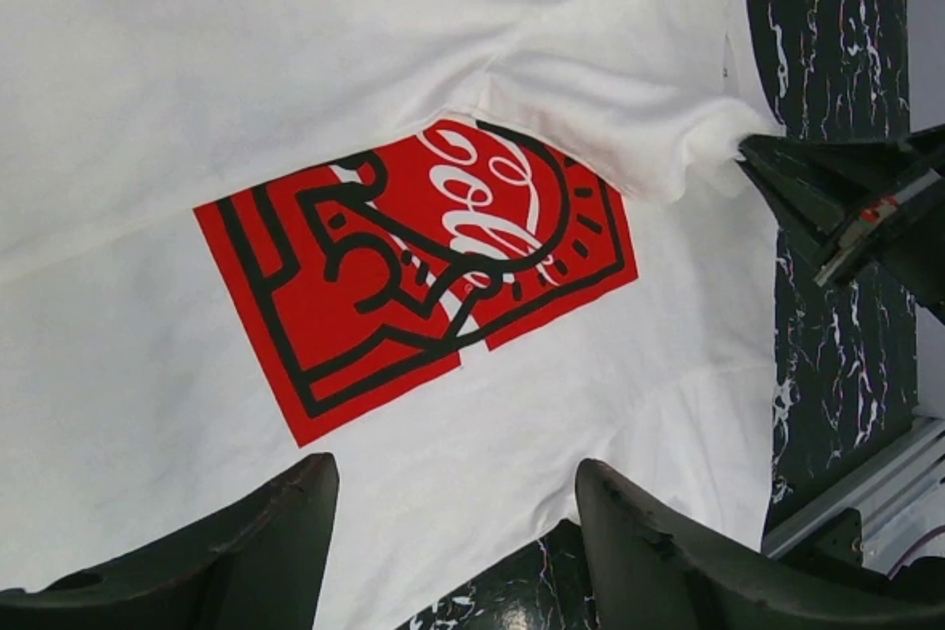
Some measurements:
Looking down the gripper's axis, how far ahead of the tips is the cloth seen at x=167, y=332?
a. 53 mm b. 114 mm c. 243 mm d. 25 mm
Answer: b
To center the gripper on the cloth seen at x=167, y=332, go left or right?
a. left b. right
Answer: a
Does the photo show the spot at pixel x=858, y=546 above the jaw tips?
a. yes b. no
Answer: b
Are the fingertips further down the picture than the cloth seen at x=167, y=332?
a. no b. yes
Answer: b
